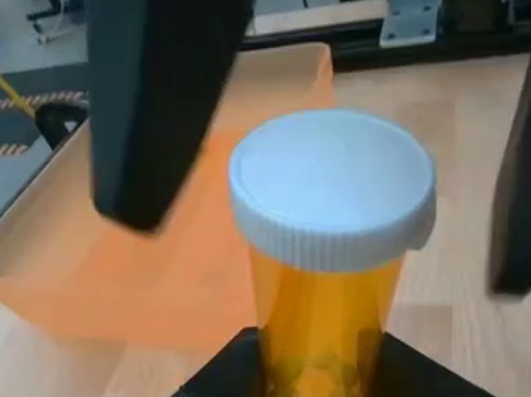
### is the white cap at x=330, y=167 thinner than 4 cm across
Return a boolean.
True

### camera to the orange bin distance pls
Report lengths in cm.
24.7 cm

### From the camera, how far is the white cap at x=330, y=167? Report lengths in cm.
6.1 cm

